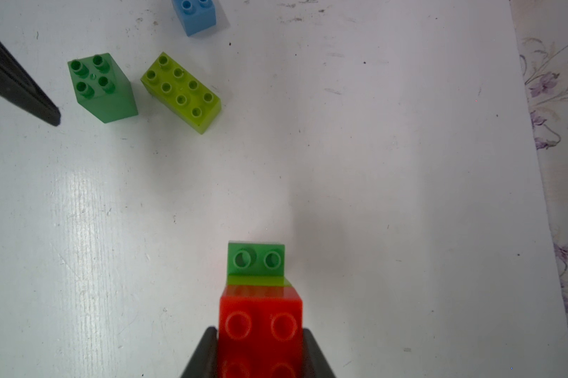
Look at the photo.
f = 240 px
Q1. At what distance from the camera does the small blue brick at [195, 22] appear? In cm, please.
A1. around 22 cm

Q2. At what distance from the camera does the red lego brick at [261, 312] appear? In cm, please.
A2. around 9 cm

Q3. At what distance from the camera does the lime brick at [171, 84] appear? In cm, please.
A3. around 21 cm

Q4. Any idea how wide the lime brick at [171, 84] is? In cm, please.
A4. around 3 cm

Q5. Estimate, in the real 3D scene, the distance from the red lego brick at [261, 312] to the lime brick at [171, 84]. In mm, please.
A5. around 195 mm

